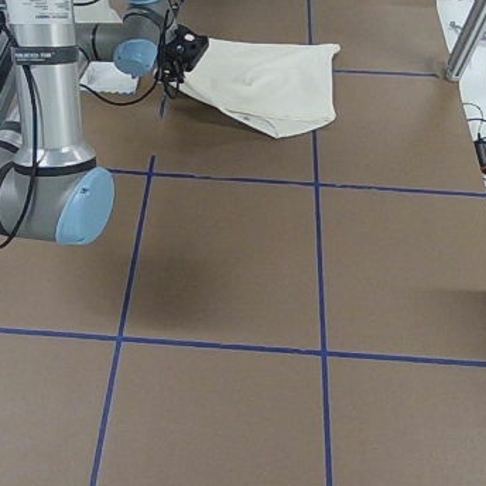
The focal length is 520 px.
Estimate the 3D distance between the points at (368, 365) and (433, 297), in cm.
21.0
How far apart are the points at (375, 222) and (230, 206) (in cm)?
32.9
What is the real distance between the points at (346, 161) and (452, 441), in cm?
63.5
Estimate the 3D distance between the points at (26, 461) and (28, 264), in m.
0.384
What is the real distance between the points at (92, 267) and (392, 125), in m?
0.827
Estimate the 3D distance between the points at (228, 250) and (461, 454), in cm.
56.5
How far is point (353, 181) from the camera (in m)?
1.249
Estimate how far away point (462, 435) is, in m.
0.921
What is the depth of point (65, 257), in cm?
112.2
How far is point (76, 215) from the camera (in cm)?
70.8
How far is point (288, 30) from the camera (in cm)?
156.8
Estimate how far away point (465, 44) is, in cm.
133.2
